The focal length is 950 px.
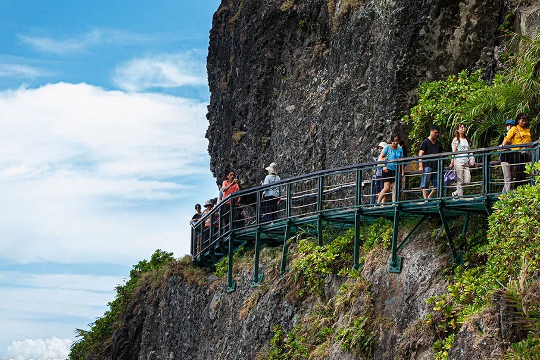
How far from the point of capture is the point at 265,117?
31.7m

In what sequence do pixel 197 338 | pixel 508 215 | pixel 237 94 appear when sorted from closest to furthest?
1. pixel 508 215
2. pixel 197 338
3. pixel 237 94

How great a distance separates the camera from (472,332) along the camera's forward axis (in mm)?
14552

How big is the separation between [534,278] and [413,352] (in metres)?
3.84

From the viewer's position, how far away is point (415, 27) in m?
24.2

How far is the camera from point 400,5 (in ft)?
80.8

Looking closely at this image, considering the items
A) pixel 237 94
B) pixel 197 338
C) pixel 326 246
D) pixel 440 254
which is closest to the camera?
pixel 440 254

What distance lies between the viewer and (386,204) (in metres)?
18.6

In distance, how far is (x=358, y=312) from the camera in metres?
18.9

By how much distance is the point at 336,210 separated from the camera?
20477 mm

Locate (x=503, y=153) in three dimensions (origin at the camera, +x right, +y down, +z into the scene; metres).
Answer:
(4.27, -0.49, 17.19)

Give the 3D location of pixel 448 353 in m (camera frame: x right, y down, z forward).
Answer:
(2.88, 2.79, 15.24)

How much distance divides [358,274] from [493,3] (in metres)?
8.77

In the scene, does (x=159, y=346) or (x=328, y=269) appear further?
(x=159, y=346)

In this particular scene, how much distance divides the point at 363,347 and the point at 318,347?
189cm

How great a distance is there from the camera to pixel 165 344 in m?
31.2

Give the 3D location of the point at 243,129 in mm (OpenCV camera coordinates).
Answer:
(-919, -1777, 33184)

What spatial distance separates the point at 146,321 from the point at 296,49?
11.2m

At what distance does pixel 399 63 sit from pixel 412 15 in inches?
52.8

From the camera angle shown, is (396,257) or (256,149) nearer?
(396,257)

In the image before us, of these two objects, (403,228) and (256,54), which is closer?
(403,228)

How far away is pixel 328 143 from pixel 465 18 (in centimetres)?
510

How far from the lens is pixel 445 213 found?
17950 mm
